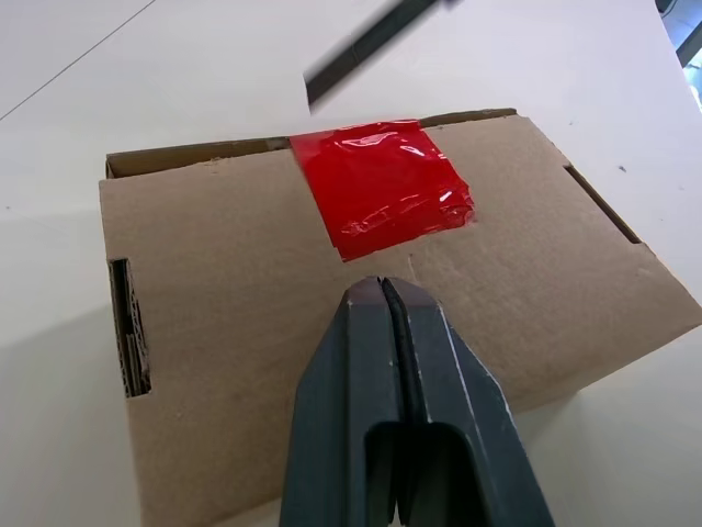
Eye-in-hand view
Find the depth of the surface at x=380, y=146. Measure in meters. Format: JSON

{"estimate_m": 0.133}

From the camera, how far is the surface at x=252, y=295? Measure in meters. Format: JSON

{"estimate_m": 0.101}

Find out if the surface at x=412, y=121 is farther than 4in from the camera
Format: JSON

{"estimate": true}

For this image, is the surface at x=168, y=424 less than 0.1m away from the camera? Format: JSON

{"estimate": true}

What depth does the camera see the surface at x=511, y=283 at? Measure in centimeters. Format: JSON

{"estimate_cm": 11.1}

